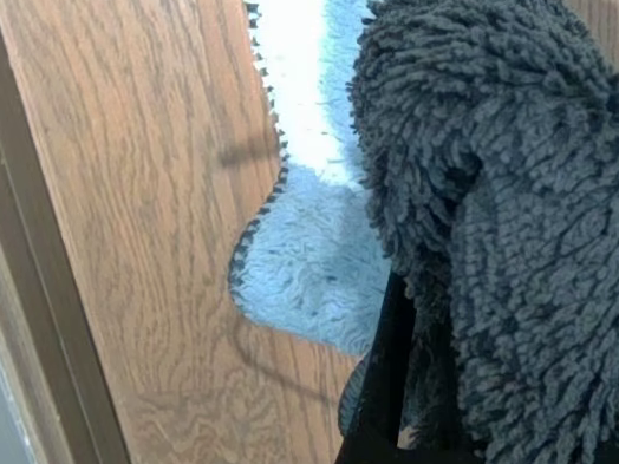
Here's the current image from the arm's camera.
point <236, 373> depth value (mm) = 553
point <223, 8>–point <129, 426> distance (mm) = 310
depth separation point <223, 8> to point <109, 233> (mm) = 69
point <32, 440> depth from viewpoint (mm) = 508
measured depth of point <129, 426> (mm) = 587
